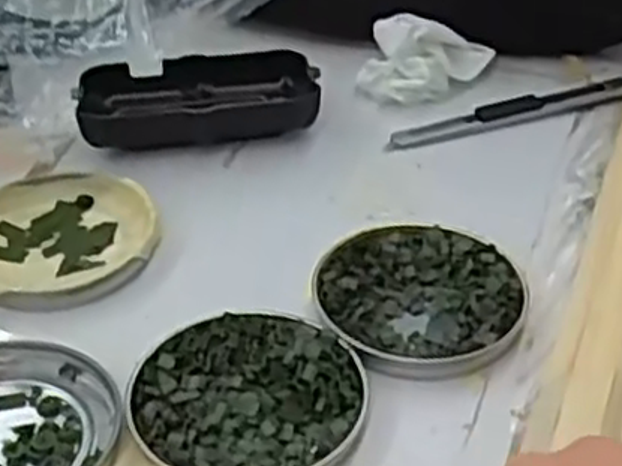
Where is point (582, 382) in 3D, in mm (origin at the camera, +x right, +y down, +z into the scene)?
(93, 52, 348)

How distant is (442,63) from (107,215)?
0.186 meters

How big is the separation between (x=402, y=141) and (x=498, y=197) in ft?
0.185

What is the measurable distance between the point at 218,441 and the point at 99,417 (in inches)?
1.66

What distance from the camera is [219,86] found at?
1.656 ft

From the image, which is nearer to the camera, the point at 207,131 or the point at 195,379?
the point at 195,379

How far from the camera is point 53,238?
42.3 centimetres

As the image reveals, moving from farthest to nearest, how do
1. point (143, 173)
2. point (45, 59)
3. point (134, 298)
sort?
point (45, 59)
point (143, 173)
point (134, 298)

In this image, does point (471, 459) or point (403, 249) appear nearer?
point (471, 459)

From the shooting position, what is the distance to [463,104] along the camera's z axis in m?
0.500

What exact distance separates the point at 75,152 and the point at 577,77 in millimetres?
260

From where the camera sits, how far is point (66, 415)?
1.126 feet

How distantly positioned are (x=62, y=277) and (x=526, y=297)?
181mm

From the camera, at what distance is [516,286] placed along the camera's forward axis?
0.380 meters

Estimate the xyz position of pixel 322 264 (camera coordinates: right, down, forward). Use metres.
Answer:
(0.005, 0.012, 0.394)

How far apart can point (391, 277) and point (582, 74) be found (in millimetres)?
206

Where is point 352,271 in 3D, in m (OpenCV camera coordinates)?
(0.016, 0.015, 0.392)

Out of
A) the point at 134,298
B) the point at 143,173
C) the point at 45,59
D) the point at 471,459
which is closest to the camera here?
the point at 471,459

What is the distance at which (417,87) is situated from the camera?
0.502m

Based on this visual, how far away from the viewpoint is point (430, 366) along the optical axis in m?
0.352

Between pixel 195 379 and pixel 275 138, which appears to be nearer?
pixel 195 379

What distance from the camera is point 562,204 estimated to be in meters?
0.441

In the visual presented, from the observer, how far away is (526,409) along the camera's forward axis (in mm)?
344
